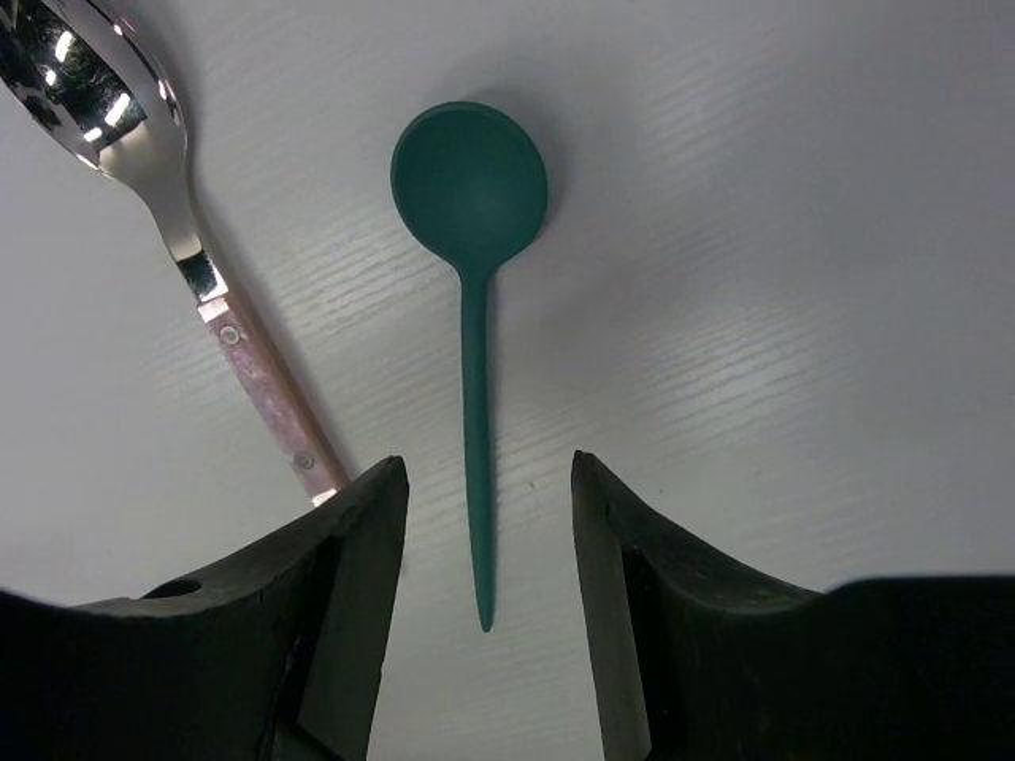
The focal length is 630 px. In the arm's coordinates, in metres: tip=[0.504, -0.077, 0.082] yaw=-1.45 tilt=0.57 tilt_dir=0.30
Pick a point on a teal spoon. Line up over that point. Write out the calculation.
Teal spoon: at (467, 167)
Going straight down, the gripper lands at: (511, 399)
Gap right in the image ≈ -0.008 m
Gap up in the image ≈ 0.067 m
Image right, in the arm's axes = (cos(yaw), sin(yaw)) = (cos(-1.45), sin(-1.45)) = (0.121, -0.993)
Image up, in the arm's axes = (-sin(yaw), cos(yaw)) = (0.993, 0.121)
Move = gap right × image right + gap up × image up = -0.008 × (0.121, -0.993) + 0.067 × (0.993, 0.121) = (0.066, 0.016) m
New position = tip + move = (0.504, -0.077) + (0.066, 0.016) = (0.570, -0.061) m
Length of the move = √(0.066² + 0.016²) = 0.068 m
Already lined up (within 0.02 m)? 0.068 ≥ 0.02, so no
